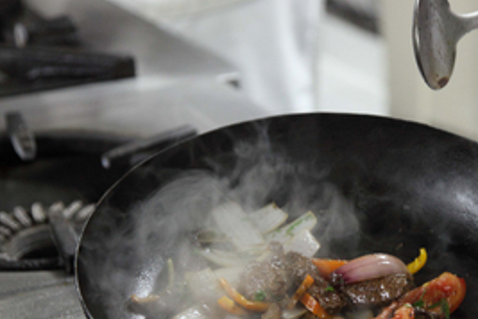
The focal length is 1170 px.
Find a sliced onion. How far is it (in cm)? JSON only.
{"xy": [371, 267], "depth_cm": 81.1}
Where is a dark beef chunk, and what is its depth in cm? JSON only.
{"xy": [378, 289], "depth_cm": 80.7}
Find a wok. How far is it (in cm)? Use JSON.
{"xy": [389, 217], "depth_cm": 86.6}
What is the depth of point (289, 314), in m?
0.809
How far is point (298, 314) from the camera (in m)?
0.810
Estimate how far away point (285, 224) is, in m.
0.872
